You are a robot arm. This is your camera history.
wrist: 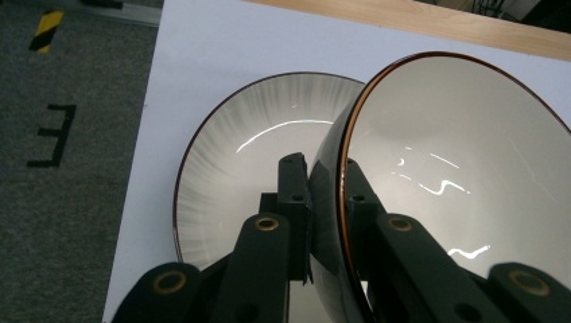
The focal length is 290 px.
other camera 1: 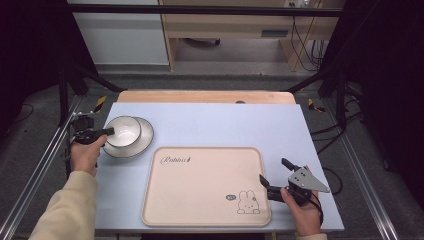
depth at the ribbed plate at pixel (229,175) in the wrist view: 17.4 centimeters
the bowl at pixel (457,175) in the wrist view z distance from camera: 12.6 centimeters
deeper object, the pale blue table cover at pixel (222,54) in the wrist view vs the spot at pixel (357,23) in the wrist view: the spot at pixel (357,23) in the wrist view
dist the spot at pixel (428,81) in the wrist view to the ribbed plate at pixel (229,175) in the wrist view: 11.7 centimeters
